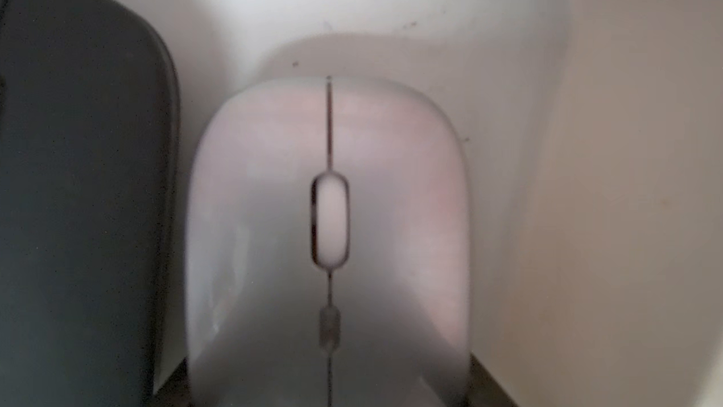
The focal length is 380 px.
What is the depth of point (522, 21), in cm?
8.3
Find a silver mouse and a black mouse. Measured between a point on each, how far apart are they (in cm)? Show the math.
Silver mouse: pixel (329, 224), depth ≈ 6.9 cm
Black mouse: pixel (10, 103), depth ≈ 6.8 cm
Difference across the image ≈ 6.1 cm
Depth difference = 6.9 − 6.8 = 0.1 cm
Distance = √(difference across the image² + depth difference²) = √(6.1² + 0.1²) = 6.1 cm
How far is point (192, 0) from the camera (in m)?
0.08
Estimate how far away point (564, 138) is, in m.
0.09
